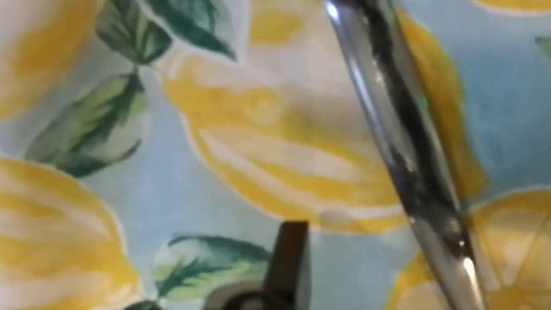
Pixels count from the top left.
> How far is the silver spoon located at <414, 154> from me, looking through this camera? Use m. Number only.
0.160
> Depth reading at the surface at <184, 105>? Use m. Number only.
0.176
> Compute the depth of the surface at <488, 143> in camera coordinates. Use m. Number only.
0.160
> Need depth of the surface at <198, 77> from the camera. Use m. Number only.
0.172
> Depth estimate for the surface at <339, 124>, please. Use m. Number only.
0.168
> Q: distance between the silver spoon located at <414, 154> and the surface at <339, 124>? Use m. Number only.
0.022
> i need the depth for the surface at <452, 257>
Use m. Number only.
0.167
